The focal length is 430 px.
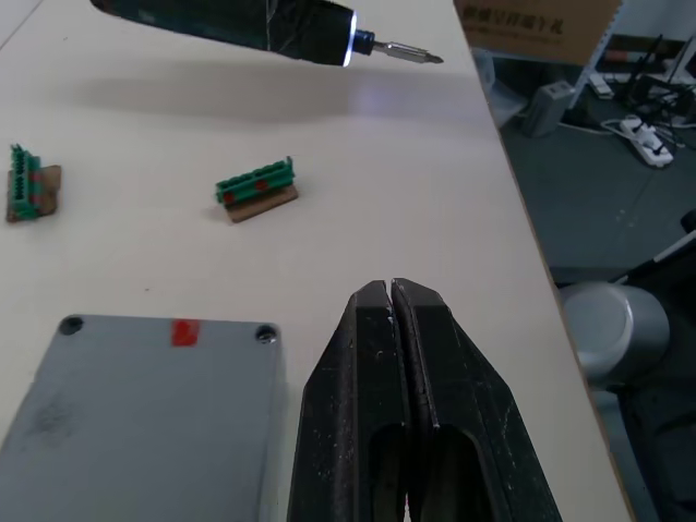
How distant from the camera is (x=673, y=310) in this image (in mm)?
360

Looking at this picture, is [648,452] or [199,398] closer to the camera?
[199,398]

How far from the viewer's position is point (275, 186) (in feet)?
0.834

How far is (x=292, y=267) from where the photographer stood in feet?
0.762

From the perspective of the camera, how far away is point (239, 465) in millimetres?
122

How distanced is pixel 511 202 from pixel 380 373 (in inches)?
9.55

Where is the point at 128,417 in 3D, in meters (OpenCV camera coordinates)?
(-0.066, 0.047, 0.127)

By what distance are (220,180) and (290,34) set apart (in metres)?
0.101

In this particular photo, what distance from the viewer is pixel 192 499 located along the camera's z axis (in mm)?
116

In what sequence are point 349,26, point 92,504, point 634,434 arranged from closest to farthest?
point 92,504, point 349,26, point 634,434

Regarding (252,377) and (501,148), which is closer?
(252,377)

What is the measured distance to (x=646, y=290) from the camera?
39.2 cm

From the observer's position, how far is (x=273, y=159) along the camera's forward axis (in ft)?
0.914

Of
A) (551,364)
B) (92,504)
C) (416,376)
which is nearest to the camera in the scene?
(416,376)

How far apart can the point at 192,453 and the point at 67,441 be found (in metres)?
0.037

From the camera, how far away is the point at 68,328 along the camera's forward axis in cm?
14.3

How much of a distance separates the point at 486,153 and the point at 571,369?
0.160m

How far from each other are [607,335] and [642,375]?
0.044 m

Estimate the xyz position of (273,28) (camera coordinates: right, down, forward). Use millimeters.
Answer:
(-46, -142, 259)

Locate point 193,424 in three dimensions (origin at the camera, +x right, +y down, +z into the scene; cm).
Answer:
(-4.6, 4.9, 12.8)

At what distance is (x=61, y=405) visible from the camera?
128mm

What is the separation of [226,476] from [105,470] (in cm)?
3.4
